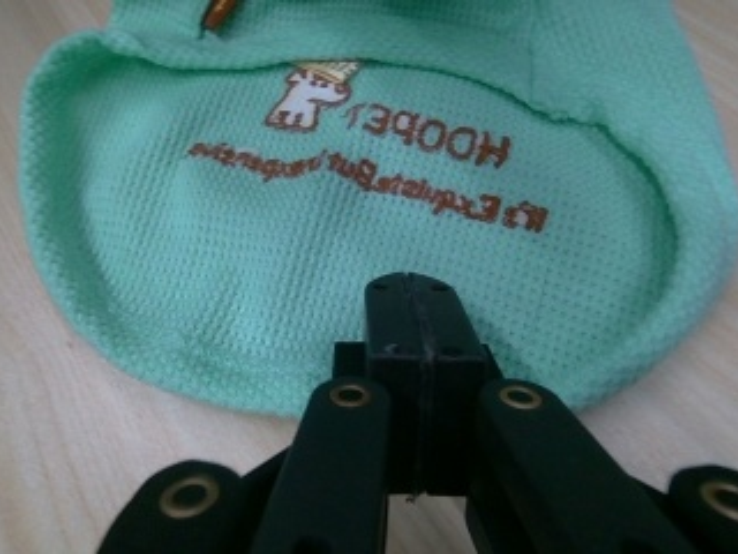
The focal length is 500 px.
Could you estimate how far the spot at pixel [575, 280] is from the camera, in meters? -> The spot at pixel [575, 280] has a depth from the camera of 0.116 meters.
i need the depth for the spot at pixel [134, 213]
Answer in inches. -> The spot at pixel [134, 213] appears at a camera distance of 5.1 inches.
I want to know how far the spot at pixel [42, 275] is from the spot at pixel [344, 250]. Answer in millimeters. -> distance from the spot at pixel [42, 275] to the spot at pixel [344, 250] is roughly 80 millimeters
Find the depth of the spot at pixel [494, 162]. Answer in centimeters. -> The estimated depth of the spot at pixel [494, 162] from the camera is 12.9 centimeters.
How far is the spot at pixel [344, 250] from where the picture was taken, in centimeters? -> The spot at pixel [344, 250] has a depth from the camera of 10.5 centimeters.
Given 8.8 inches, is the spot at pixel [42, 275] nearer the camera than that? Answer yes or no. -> yes
